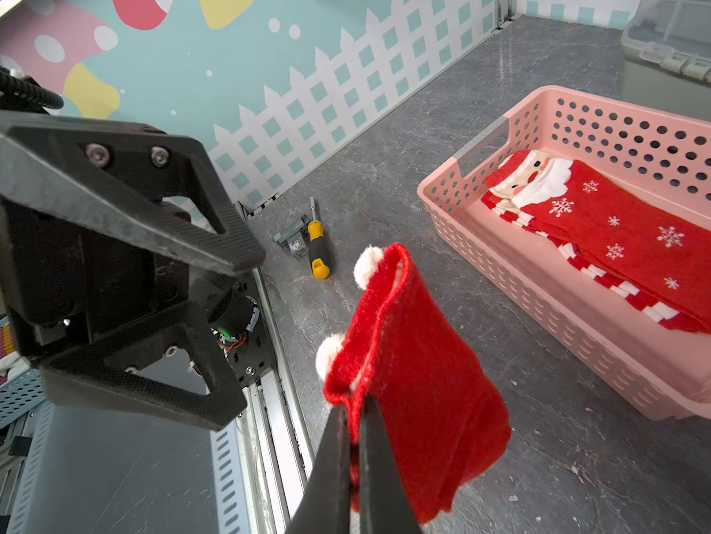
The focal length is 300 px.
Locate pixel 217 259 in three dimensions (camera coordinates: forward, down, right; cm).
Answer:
(8.8, -0.2, -4.1)

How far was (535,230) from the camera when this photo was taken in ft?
1.19

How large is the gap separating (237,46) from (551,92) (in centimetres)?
49.8

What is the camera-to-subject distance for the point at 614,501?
0.24 m

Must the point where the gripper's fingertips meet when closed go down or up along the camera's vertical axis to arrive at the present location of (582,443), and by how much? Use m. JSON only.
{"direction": "down", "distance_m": 0.093}

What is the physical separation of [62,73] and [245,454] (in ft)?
1.91

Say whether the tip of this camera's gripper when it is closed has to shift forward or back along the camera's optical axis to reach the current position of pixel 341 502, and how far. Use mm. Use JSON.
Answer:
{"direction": "back", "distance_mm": 33}

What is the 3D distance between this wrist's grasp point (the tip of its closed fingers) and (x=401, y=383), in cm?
2.3

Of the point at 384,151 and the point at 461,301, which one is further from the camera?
the point at 384,151

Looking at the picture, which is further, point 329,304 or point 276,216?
point 276,216

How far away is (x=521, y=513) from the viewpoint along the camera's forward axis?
0.843ft

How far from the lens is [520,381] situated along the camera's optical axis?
0.999ft

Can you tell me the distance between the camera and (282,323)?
0.45 m

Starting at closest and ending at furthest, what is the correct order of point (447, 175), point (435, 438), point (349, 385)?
1. point (349, 385)
2. point (435, 438)
3. point (447, 175)

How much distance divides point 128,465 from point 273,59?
0.66m

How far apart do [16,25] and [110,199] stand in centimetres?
58.4

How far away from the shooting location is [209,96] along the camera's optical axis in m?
0.54

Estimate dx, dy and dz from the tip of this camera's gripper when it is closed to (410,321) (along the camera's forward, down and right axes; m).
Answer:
(0.014, -0.030, 0.022)

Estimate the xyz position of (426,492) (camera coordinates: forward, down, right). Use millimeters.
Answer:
(117, 80, 27)

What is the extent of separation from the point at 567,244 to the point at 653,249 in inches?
2.62

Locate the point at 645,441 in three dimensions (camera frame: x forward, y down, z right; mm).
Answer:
(252, 131, 234)

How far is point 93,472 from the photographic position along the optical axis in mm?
446

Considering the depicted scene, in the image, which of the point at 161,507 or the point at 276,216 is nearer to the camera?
the point at 161,507

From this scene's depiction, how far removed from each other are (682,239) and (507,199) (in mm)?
157

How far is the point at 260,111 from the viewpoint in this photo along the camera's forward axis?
0.59m

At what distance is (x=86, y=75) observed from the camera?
44.8 cm

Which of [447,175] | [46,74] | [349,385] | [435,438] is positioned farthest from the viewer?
[46,74]
